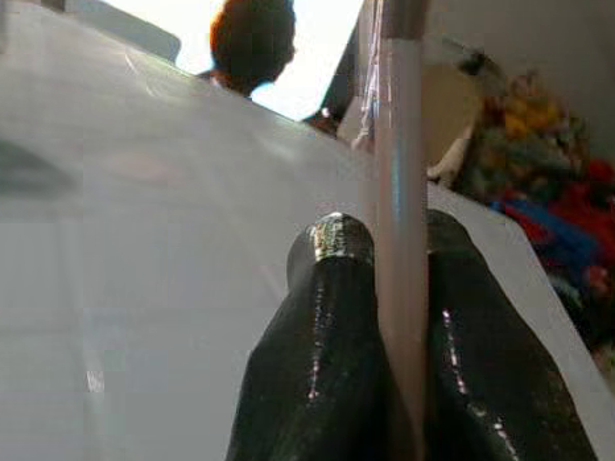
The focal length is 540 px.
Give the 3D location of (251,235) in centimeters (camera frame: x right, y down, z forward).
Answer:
(-3.6, 0.3, 34.9)

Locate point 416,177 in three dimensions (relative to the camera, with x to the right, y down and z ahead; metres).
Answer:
(0.014, -0.007, 0.068)

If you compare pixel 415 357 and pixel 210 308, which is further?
pixel 210 308

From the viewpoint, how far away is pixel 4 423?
0.170 metres

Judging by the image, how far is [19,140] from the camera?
1.120 feet

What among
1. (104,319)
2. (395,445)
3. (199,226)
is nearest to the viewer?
(395,445)

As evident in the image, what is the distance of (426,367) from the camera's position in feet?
0.206

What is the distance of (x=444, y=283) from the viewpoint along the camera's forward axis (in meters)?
0.067

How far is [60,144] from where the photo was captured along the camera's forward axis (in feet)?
1.180

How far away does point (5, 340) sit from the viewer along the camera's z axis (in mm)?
197

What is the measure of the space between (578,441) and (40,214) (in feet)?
0.900

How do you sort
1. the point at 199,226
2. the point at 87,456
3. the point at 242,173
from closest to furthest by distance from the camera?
the point at 87,456 → the point at 199,226 → the point at 242,173

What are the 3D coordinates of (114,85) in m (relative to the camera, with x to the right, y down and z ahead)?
(-0.192, -0.145, 0.536)

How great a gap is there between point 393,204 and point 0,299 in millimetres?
196

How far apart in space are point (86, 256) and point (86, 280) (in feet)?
0.063

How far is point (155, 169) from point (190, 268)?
5.01 inches

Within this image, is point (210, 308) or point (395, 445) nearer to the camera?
point (395, 445)

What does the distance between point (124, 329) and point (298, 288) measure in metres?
0.175

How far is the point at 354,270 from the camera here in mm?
70

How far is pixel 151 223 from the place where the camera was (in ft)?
1.025

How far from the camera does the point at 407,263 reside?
0.065 metres

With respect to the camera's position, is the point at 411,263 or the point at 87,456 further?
the point at 87,456
